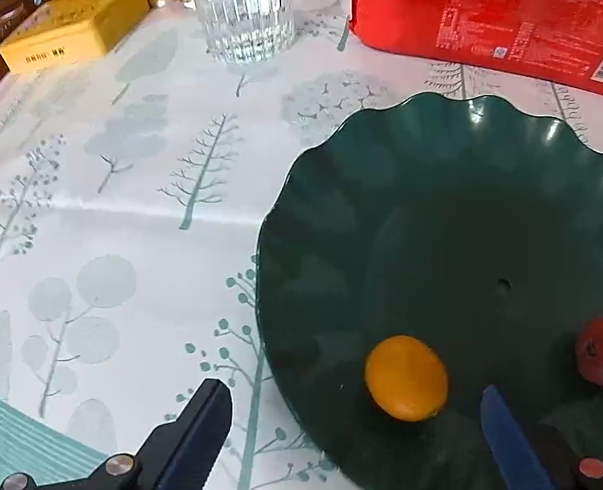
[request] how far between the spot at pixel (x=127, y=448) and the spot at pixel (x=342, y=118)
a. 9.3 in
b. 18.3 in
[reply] a.
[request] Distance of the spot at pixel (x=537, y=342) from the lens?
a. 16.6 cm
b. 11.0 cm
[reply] a.
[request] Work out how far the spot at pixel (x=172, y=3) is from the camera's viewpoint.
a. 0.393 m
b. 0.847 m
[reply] a.
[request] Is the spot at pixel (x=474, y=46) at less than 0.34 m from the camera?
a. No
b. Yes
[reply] b.
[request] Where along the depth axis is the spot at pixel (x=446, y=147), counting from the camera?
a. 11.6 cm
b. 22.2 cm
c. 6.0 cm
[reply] b.
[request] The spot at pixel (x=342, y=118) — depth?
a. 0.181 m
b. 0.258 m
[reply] b.
